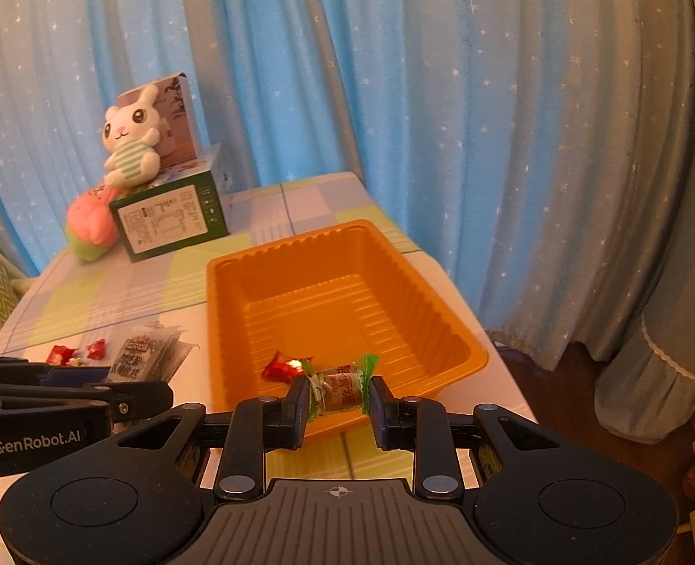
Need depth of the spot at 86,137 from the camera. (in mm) 730
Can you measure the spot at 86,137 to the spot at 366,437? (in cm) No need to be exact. 105
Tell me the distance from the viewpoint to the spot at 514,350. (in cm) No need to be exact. 124
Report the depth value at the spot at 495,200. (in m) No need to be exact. 0.89
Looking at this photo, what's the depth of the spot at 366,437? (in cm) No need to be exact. 27
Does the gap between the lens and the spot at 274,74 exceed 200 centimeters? No
